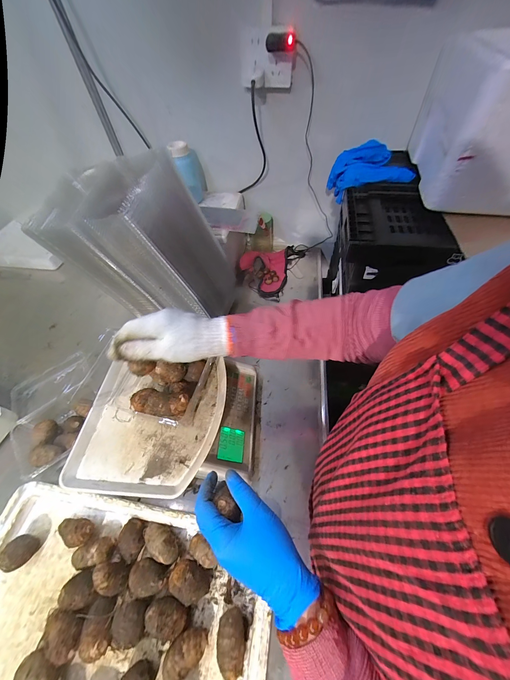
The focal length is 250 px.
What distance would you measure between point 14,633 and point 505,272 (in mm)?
739

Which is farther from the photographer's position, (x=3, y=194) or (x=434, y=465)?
(x=3, y=194)

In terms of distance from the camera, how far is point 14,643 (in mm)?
368

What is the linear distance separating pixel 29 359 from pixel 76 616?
606 millimetres

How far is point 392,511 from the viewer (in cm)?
18.4

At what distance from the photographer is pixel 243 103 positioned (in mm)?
595

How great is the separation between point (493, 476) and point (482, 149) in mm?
475

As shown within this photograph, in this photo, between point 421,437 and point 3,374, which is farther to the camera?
point 3,374

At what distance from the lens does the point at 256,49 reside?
54.8 centimetres

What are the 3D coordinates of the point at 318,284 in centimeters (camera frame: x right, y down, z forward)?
(20.3, -17.9, 82.0)

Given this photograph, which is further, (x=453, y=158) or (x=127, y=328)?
(x=453, y=158)

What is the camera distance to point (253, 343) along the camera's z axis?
13.77 inches

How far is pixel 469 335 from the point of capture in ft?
0.60

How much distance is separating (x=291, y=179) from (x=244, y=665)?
103.5 centimetres

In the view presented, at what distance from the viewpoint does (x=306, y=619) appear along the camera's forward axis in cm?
21.4

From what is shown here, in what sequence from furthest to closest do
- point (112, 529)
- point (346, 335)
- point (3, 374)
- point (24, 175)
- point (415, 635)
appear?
point (24, 175) > point (3, 374) > point (112, 529) > point (346, 335) > point (415, 635)

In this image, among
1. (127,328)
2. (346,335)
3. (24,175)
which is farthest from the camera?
(24,175)

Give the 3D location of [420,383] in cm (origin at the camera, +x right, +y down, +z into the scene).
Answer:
(13.6, 3.6, 20.8)

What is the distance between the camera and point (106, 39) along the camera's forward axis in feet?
1.96

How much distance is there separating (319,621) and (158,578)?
0.28 m

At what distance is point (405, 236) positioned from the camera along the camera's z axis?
455 mm

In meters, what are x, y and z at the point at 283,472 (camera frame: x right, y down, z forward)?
(0.054, 0.253, 0.488)

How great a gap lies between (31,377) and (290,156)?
3.092 ft
